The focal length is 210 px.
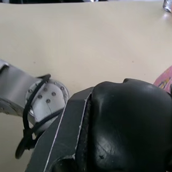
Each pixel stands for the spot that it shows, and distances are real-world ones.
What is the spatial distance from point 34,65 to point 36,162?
0.440m

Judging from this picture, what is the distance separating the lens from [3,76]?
28.6cm

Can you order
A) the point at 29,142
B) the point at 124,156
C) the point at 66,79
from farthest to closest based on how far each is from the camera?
the point at 66,79, the point at 29,142, the point at 124,156

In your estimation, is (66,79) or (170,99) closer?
(170,99)

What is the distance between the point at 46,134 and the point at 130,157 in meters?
0.027

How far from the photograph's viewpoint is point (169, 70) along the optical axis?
0.271 m

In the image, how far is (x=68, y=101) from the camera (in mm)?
78

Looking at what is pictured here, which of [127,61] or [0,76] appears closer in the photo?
[0,76]

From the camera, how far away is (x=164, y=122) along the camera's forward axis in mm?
68

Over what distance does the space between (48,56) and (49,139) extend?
1.535 ft

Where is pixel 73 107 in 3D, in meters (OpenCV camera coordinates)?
(-0.004, 0.007, 0.074)

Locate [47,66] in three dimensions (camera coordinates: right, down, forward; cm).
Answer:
(-8.5, -4.5, 48.2)

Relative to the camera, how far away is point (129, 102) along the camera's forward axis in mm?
74

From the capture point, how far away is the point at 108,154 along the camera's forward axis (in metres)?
0.065

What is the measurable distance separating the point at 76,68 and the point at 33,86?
203 millimetres

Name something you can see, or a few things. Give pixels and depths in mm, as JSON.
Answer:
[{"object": "black handle", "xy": [130, 134], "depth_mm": 66}]

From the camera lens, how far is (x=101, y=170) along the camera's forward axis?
6.5 centimetres

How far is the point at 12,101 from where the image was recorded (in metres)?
0.281
